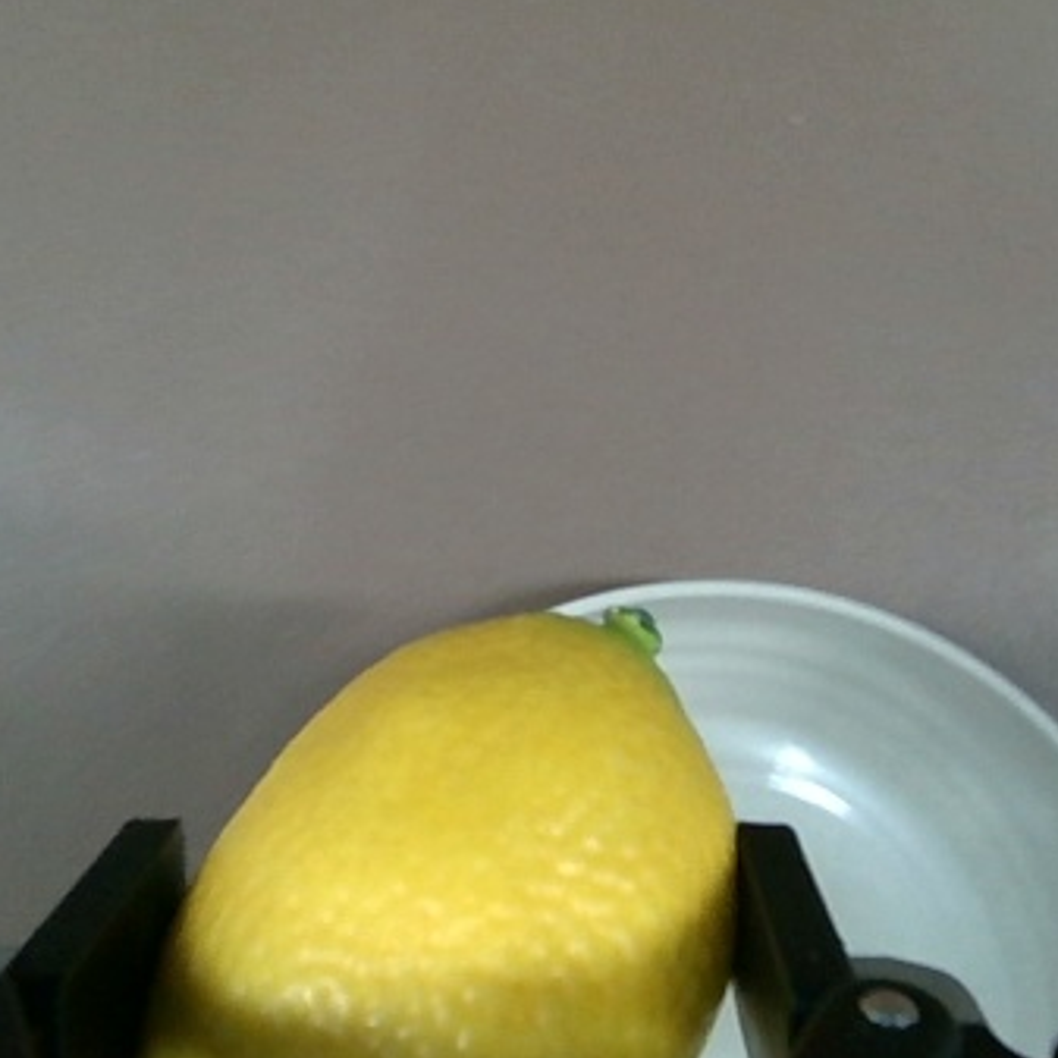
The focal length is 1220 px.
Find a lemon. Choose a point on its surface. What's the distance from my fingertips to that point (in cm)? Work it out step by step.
Where the fingertips would meet: at (457, 907), depth: about 16.4 cm
Lemon: at (453, 905), depth: about 11.9 cm
Ahead = object depth - fingertip depth = 11.9 - 16.4 = -4.5 cm
Right of the fingertips: about 0.2 cm
Down from the fingertips: about -1.7 cm
Distance = sqrt(ahead^2 + right^2 + down^2) = sqrt((-4.5)^2 + 0.2^2 + (-1.7)^2) = 4.8 cm
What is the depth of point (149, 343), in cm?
27.6
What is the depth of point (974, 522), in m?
0.28
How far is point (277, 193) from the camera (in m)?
0.28
